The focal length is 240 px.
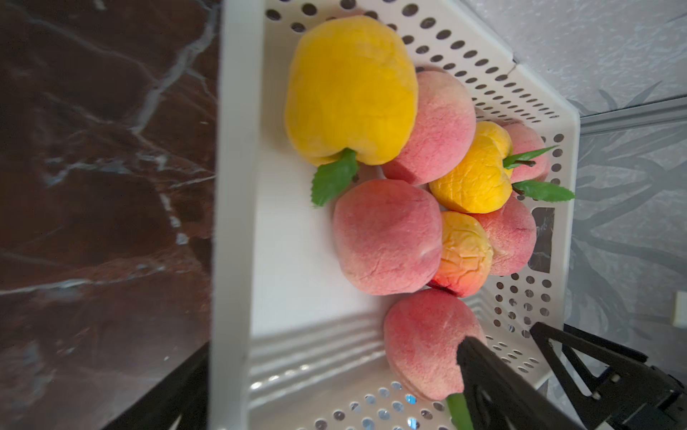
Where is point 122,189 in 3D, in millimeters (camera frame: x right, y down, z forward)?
(-109, -11, 119)

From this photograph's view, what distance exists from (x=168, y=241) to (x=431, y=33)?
0.188 m

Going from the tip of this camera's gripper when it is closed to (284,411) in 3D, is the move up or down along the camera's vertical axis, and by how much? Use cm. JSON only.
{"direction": "down", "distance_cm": 7.9}

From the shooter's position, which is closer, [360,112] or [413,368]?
[360,112]

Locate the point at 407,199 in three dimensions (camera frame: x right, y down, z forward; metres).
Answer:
(0.042, -0.009, 0.155)

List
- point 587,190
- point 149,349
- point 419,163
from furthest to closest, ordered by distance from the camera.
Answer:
point 587,190, point 419,163, point 149,349

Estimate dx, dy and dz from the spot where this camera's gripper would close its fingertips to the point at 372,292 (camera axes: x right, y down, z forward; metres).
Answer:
(0.020, -0.001, 0.067)

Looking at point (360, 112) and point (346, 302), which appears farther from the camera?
point (346, 302)

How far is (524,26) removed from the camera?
33.4 cm

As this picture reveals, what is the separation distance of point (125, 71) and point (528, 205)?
14.21 inches

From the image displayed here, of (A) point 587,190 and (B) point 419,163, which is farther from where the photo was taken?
(A) point 587,190

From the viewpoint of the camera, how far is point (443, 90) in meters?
0.160

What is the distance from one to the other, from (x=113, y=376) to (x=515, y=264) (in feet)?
1.005

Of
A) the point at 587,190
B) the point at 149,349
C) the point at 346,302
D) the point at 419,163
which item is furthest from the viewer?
the point at 587,190

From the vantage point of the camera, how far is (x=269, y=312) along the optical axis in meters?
0.163

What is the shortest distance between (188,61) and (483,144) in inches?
8.25

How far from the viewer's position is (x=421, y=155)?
0.165 metres

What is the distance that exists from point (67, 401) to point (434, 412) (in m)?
0.217

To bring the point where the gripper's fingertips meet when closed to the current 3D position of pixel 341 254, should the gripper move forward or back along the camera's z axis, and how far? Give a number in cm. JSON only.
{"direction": "forward", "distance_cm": 7.2}

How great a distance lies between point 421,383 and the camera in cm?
17.5

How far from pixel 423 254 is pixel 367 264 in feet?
0.117

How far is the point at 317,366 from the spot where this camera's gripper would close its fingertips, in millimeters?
110

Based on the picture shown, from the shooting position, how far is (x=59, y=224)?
0.355ft

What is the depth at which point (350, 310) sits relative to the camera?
198mm

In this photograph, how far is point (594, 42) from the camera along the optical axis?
35.0 cm

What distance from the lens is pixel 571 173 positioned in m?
0.249

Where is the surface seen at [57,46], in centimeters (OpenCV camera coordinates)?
(-12.5, -6.9, 10.6)
